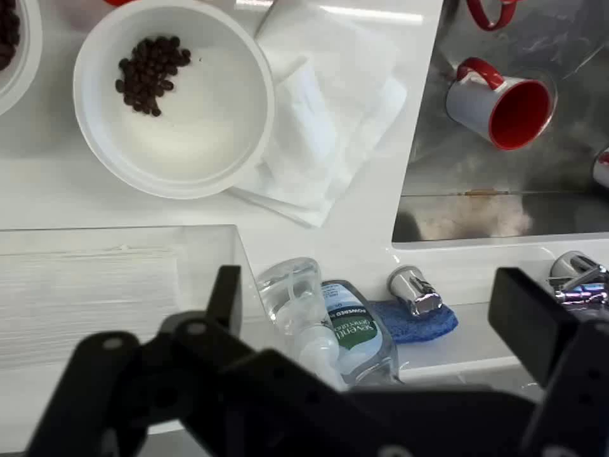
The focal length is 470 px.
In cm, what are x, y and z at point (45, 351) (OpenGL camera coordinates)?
(-19.7, -9.4, -34.2)

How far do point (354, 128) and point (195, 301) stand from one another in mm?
253

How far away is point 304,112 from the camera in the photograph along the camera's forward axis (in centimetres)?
41.9

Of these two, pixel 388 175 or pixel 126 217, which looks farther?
pixel 388 175

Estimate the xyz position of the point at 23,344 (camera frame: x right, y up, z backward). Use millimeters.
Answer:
(-215, -89, -343)

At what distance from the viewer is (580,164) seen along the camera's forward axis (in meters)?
0.83

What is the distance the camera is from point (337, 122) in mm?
448

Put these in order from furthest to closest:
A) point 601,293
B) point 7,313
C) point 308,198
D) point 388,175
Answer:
point 601,293 → point 388,175 → point 308,198 → point 7,313

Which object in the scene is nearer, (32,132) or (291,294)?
(32,132)

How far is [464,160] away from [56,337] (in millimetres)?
628

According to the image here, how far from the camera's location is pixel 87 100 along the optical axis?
1.141ft

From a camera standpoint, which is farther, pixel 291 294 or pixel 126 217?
pixel 291 294

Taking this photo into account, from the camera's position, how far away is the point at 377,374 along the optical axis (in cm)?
44.1

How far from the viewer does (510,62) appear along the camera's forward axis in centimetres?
69.5

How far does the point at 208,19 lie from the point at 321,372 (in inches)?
12.31

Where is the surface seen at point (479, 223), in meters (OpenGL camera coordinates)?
(0.254, 0.008, -0.695)

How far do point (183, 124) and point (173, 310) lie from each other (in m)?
0.17

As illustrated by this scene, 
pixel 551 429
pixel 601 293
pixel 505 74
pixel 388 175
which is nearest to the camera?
pixel 551 429

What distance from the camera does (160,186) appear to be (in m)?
0.39

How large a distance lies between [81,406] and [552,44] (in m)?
0.79

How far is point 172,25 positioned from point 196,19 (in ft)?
0.08

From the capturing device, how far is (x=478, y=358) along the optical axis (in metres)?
0.57

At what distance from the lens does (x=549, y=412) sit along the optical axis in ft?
0.27
